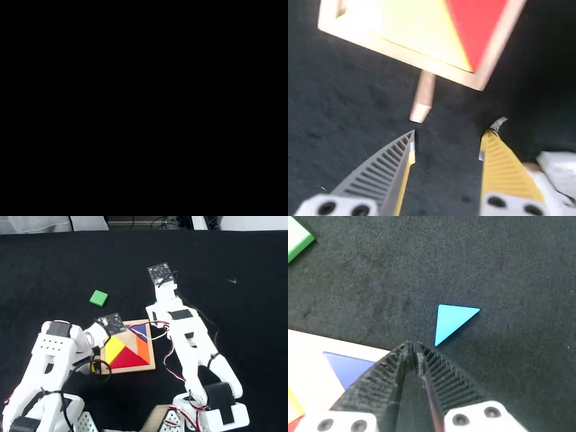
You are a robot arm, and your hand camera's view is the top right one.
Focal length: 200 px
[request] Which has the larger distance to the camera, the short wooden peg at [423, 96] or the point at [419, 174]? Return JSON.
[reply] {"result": "point at [419, 174]"}
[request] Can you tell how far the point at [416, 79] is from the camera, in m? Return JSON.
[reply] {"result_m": 0.159}
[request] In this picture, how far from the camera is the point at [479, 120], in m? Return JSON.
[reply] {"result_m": 0.167}
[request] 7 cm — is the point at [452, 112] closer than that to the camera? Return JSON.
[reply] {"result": false}
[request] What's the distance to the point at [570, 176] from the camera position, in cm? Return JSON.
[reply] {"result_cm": 15.2}
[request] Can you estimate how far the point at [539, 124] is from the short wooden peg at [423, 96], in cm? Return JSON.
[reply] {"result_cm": 9.6}
